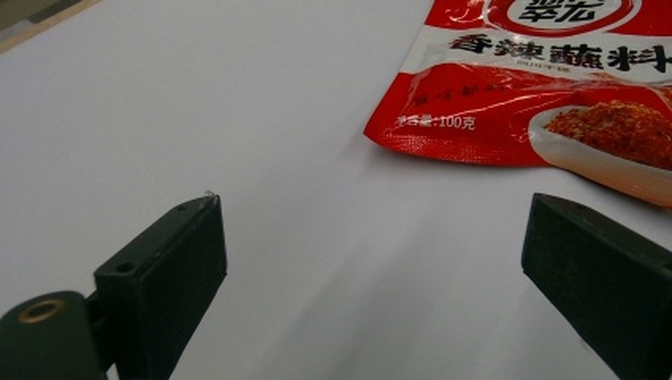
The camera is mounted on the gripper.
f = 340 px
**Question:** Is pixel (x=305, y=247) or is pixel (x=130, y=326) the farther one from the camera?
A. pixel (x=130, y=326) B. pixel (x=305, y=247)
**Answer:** B

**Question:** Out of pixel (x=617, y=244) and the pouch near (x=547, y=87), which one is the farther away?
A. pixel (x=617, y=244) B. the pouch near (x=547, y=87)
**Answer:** B

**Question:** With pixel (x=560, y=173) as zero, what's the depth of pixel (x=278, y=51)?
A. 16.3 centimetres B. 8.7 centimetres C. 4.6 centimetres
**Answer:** B

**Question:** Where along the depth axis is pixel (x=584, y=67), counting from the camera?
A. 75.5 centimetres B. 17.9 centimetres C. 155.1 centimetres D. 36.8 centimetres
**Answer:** B

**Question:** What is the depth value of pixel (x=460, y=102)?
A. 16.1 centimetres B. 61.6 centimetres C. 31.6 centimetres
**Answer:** A

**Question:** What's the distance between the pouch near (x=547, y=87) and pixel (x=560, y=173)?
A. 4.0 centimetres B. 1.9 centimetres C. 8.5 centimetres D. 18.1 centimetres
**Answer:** A

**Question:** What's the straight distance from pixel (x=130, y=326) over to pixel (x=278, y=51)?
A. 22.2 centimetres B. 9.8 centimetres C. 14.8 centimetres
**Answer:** A

